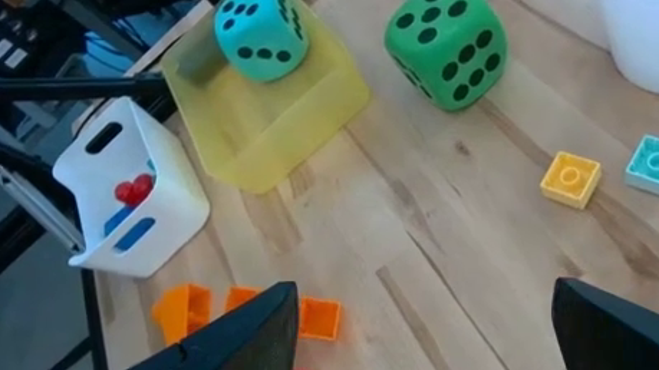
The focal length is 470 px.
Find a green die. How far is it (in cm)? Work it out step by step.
Location: (445, 45)
Edges: (407, 0), (491, 84)
Size in pixels = sqrt((491 - 407)^2 + (84 - 0)^2) = 119 px
Physical size ≈ 10.3 cm
Distance = focal length * physical size / size in pixels = 470 * 10.3 / 119 = 40.7 cm
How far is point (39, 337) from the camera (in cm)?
203.3
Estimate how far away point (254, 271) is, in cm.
47.3
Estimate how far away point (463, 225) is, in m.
0.391
